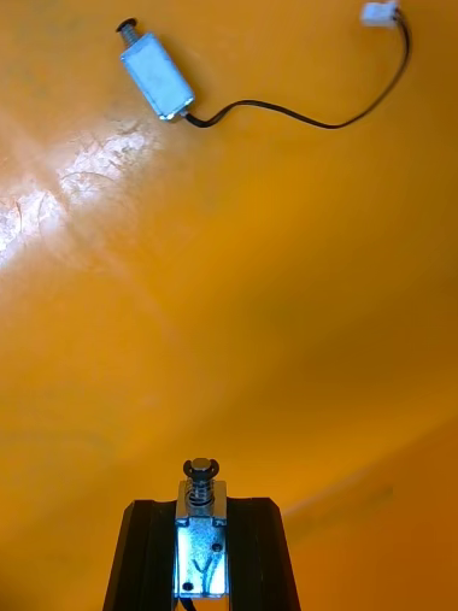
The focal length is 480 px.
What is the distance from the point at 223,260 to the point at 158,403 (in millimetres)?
58

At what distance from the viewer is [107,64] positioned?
13.3cm

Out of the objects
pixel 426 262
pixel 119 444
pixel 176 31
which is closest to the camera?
pixel 176 31

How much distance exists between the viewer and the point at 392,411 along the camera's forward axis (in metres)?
0.175

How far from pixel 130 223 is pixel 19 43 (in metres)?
0.060

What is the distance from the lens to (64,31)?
5.09 inches

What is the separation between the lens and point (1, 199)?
0.474 feet

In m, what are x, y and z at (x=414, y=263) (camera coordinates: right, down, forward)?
(0.060, -0.014, 0.156)

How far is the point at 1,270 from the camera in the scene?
0.499ft

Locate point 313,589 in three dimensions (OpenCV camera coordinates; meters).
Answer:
(0.028, 0.095, 0.162)

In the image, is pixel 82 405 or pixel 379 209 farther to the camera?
pixel 82 405

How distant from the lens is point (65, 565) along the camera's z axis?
19.7 centimetres

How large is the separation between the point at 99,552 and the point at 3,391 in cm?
8.1

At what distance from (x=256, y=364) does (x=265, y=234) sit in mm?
46

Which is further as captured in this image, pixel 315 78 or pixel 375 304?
pixel 375 304

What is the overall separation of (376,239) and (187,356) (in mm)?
74

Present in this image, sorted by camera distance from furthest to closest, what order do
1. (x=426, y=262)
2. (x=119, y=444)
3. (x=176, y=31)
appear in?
(x=119, y=444) > (x=426, y=262) > (x=176, y=31)

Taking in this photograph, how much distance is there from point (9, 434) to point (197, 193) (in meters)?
0.113

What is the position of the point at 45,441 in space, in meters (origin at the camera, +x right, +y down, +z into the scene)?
(-0.069, 0.051, 0.175)

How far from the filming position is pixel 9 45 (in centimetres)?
13.0

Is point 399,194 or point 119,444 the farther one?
point 119,444

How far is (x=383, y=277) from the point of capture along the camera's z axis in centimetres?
15.8

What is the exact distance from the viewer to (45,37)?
0.130m
